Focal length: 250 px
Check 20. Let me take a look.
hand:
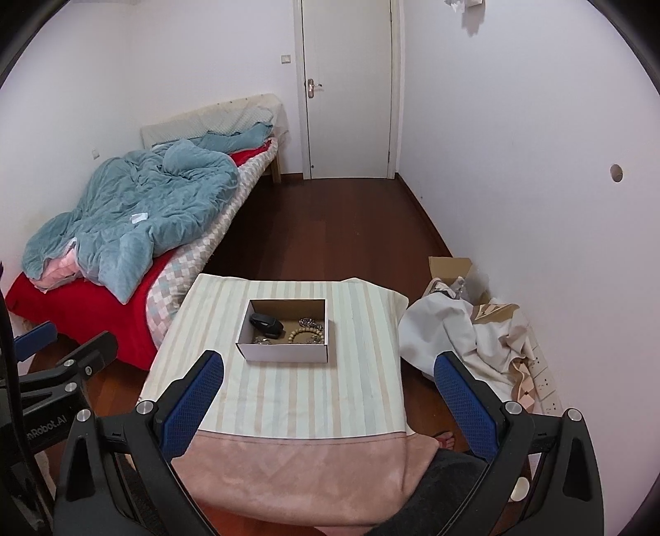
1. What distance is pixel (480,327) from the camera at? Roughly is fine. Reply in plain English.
In camera coordinates, pixel (480,327) has a depth of 30 in.
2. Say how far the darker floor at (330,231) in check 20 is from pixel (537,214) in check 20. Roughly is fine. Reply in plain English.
Between the darker floor at (330,231) in check 20 and pixel (537,214) in check 20, the distance is 52 in.
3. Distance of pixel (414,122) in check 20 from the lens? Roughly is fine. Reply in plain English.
Pixel (414,122) in check 20 is at a depth of 67 in.
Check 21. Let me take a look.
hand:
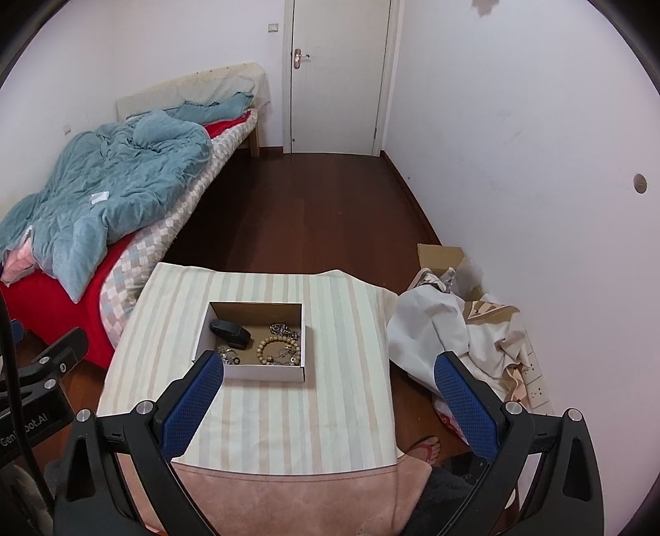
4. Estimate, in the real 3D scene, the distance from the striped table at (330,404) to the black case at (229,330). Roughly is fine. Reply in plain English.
The segment joining the striped table at (330,404) and the black case at (229,330) has a length of 9 in.
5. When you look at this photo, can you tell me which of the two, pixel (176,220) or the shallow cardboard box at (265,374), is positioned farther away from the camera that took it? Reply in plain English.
Checking pixel (176,220) against the shallow cardboard box at (265,374), the farther from the camera turns out to be pixel (176,220).
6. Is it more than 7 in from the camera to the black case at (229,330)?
Yes
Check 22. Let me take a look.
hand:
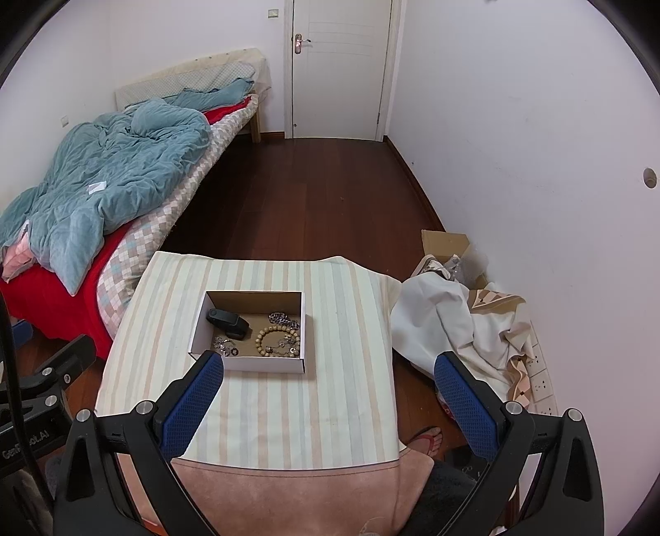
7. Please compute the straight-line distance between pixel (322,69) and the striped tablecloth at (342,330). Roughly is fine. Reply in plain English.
The actual distance between pixel (322,69) and the striped tablecloth at (342,330) is close to 87 in.
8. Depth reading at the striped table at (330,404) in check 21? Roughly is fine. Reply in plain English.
The z-distance from the camera to the striped table at (330,404) in check 21 is 15 in.
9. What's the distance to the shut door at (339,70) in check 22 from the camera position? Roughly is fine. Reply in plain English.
The shut door at (339,70) in check 22 has a depth from the camera of 64 in.
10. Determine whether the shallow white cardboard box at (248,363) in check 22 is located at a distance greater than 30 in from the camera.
No
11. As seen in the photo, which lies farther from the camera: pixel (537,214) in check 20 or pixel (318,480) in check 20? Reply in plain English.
For pixel (537,214) in check 20 versus pixel (318,480) in check 20, the deeper object is pixel (537,214) in check 20.
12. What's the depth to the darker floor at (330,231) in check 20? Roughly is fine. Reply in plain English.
The darker floor at (330,231) in check 20 sits 68 in from the camera.
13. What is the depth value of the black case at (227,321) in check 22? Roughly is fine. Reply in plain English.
The black case at (227,321) in check 22 sits 16 in from the camera.
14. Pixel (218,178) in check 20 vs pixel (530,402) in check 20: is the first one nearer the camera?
No
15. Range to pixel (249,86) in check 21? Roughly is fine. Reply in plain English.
Along the camera's viewing axis, pixel (249,86) in check 21 is 63 in out.
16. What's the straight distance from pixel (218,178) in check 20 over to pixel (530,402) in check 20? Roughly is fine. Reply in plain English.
Pixel (218,178) in check 20 and pixel (530,402) in check 20 sit about 63 in from each other.
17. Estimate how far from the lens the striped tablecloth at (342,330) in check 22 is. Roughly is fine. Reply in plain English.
The striped tablecloth at (342,330) in check 22 is at a depth of 18 in.
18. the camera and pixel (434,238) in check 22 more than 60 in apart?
No
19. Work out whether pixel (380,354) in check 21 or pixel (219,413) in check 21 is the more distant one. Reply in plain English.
From the camera's viewpoint, the farther of pixel (380,354) in check 21 and pixel (219,413) in check 21 is pixel (380,354) in check 21.
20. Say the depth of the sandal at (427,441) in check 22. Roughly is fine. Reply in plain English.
The estimated depth of the sandal at (427,441) in check 22 from the camera is 26 in.
